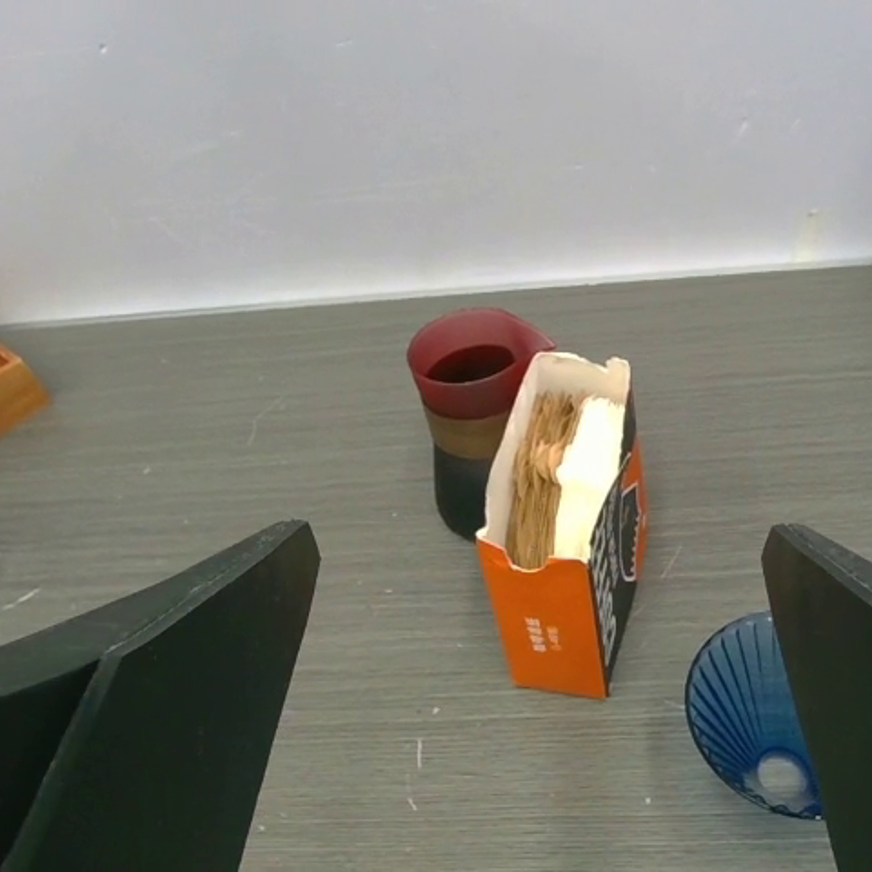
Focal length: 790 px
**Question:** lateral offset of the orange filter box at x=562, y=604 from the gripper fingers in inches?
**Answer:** Roughly 0.4 in to the right for the orange filter box at x=562, y=604.

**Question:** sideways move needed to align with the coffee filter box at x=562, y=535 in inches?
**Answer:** Something like 0.4 in to the right.

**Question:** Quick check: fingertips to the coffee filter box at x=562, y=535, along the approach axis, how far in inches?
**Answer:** 4.7 in along the approach axis.

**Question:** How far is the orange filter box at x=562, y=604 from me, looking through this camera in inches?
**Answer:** It's roughly 14.2 in from the lens.

